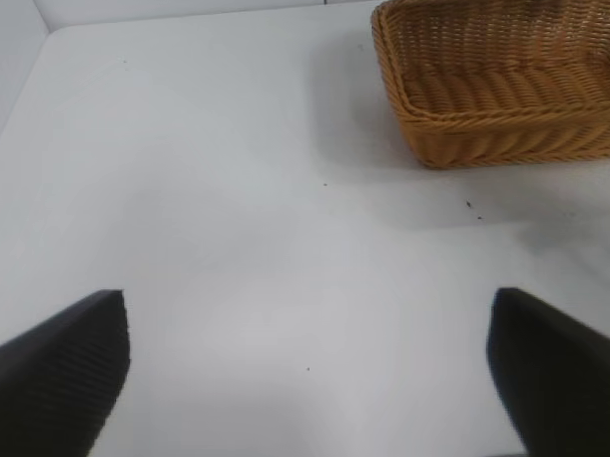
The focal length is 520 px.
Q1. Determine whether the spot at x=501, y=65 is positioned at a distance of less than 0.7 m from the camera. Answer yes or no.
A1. yes

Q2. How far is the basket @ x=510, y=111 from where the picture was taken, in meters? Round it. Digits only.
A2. 0.36

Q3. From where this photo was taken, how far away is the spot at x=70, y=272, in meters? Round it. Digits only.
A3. 0.39

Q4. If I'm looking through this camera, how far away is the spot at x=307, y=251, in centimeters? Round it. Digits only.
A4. 40

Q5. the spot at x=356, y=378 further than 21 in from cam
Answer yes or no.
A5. no

